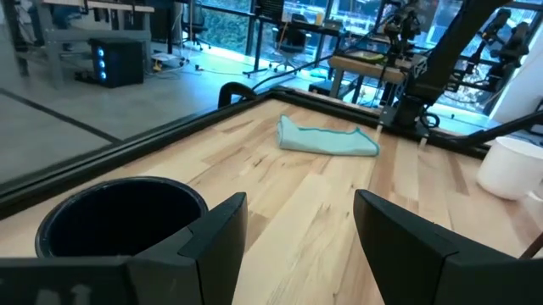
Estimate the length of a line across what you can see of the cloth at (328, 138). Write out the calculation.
Physical size ≈ 21.3 cm
Edge pixels: (277, 131), (379, 145)
Size in pixels = √((379 − 277)² + (145 − 131)²) = 103 px
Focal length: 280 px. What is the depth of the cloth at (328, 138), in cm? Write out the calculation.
Distance = focal length × physical size / size in pixels = 280 × 21.3 / 103 = 57.9 cm
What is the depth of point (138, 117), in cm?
238.4
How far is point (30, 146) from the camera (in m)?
1.743
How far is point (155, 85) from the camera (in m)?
3.164
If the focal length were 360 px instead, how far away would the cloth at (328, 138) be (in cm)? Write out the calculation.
Distance = focal length × physical size / size in pixels = 360 × 21.3 / 103 = 74.4 cm
